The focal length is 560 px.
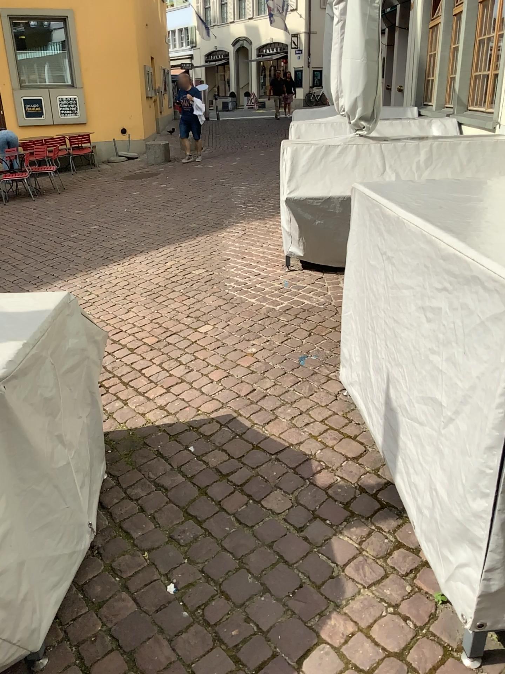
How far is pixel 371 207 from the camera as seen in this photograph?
211 centimetres

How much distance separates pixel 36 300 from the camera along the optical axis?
1879mm

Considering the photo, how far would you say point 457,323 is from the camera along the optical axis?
55.2 inches

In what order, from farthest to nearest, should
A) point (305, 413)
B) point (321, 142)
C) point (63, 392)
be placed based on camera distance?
point (321, 142)
point (305, 413)
point (63, 392)

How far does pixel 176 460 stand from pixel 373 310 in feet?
3.39

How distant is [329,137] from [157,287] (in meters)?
1.73

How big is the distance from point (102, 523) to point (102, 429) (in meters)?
0.65

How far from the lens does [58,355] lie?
1676 mm

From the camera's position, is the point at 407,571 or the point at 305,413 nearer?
the point at 407,571

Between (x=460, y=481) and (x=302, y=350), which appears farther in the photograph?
(x=302, y=350)

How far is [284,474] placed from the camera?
2.22m

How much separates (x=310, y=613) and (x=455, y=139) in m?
3.59

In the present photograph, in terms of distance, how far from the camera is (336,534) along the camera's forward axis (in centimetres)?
189

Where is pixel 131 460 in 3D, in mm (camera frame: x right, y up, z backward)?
(-514, -562, -2398)

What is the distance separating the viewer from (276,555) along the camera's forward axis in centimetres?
184

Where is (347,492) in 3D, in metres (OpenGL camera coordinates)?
(0.36, -0.61, -2.08)

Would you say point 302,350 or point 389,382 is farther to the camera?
point 302,350

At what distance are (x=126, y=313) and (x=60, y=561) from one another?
2.51 m

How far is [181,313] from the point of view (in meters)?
3.87

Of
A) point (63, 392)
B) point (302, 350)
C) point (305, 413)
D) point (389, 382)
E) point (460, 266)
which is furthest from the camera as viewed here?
point (302, 350)

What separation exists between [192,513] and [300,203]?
8.62 ft

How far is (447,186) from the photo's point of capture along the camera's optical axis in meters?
2.17

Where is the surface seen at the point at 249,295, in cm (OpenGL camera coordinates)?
(-1, 25, -404)
